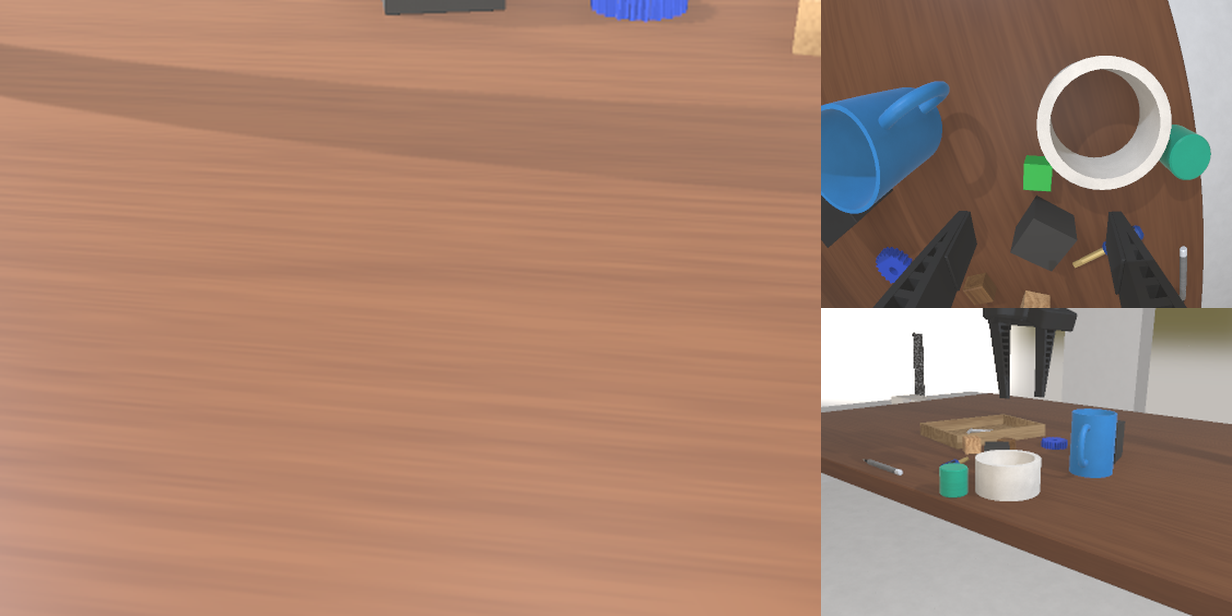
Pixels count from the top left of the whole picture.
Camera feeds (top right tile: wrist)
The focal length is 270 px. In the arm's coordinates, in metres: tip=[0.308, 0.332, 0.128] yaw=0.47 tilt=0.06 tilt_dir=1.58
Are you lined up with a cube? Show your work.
Cube: at (1036, 173)
Where the gripper would land: (1046, 146)
Error right in the image ≈ -0.007 m
Error up in the image ≈ -0.017 m
Image right, in the arm's axes = (cos(yaw), sin(yaw)) = (cos(0.47), sin(0.47)) = (0.892, 0.453)
Image up, in the arm's axes = (-sin(yaw), cos(yaw)) = (-0.453, 0.892)
Move = error right × image right + error up × image up = -0.007 × (0.892, 0.453) + (-0.017) × (-0.453, 0.892) = (0.001, -0.018) m
New position = tip + move = (0.308, 0.332) + (0.001, -0.018) = (0.309, 0.314) m
Length of the move = √(0.001² + (-0.018)²) = 0.018 m
Lined up (within 0.02 m)? 0.018 < 0.02, so yes
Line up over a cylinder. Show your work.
Cylinder: at (1186, 153)
Where the gripper would land: (1046, 146)
Error right in the image ≈ 0.109 m
Error up in the image ≈ 0.004 m
Image right, in the arm's axes = (cos(yaw), sin(yaw)) = (cos(0.47), sin(0.47)) = (0.892, 0.453)
Image up, in the arm's axes = (-sin(yaw), cos(yaw)) = (-0.453, 0.892)
Move = error right × image right + error up × image up = 0.109 × (0.892, 0.453) + 0.004 × (-0.453, 0.892) = (0.095, 0.053) m
New position = tip + move = (0.308, 0.332) + (0.095, 0.053) = (0.403, 0.385) m
Length of the move = √(0.095² + 0.053²) = 0.109 m
Lined up already (within 0.02 m)? 0.109 ≥ 0.02, so no
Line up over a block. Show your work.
Block: at (1044, 234)
Where the gripper would land: (1046, 146)
Error right in the image ≈ -0.002 m
Error up in the image ≈ -0.062 m
Image right, in the arm's axes = (cos(yaw), sin(yaw)) = (cos(0.47), sin(0.47)) = (0.892, 0.453)
Image up, in the arm's axes = (-sin(yaw), cos(yaw)) = (-0.453, 0.892)
Move = error right × image right + error up × image up = -0.002 × (0.892, 0.453) + (-0.062) × (-0.453, 0.892) = (0.026, -0.056) m
New position = tip + move = (0.308, 0.332) + (0.026, -0.056) = (0.334, 0.276) m
Length of the move = √(0.026² + (-0.056)²) = 0.062 m
Lined up already (within 0.02 m)? 0.062 ≥ 0.02, so no
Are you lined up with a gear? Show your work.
Gear: at (891, 261)
Where the gripper would land: (1046, 146)
Error right in the image ≈ -0.183 m
Error up in the image ≈ -0.128 m
Image right, in the arm's axes = (cos(yaw), sin(yaw)) = (cos(0.47), sin(0.47)) = (0.892, 0.453)
Image up, in the arm's axes = (-sin(yaw), cos(yaw)) = (-0.453, 0.892)
Move = error right × image right + error up × image up = -0.183 × (0.892, 0.453) + (-0.128) × (-0.453, 0.892) = (-0.105, -0.197) m
New position = tip + move = (0.308, 0.332) + (-0.105, -0.197) = (0.203, 0.135) m
Length of the move = √((-0.105)² + (-0.197)²) = 0.223 m
Lined up (within 0.02 m)? 0.223 ≥ 0.02, so no
